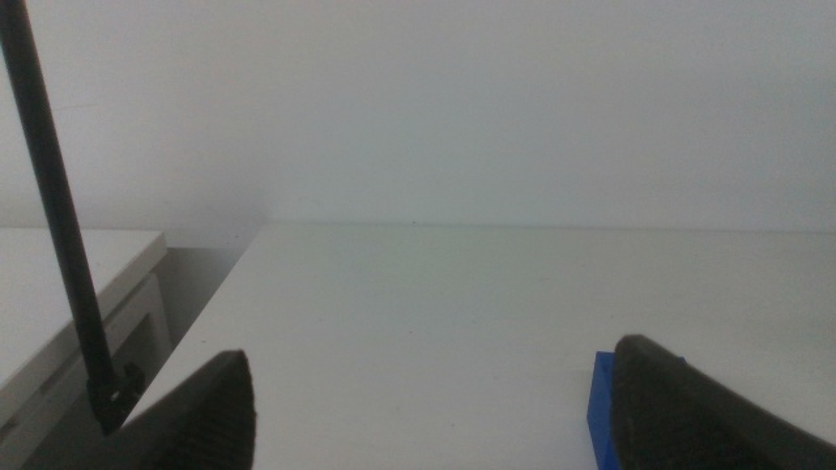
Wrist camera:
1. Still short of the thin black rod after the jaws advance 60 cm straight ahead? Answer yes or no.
no
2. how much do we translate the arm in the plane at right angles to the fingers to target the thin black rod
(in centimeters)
25 cm left, 6 cm up
